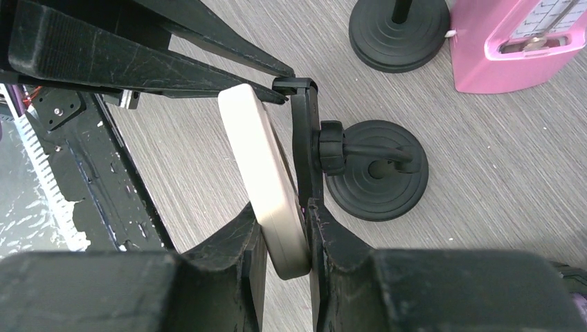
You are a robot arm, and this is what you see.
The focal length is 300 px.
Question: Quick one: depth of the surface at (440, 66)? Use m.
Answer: 0.342 meters

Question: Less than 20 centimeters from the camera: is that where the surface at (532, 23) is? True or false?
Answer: False

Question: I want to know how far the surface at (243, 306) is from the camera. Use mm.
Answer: 79 millimeters

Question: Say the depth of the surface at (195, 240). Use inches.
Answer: 14.9 inches

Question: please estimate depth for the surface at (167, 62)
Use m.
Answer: 0.132 meters

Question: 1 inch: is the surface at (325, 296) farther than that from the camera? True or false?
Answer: True

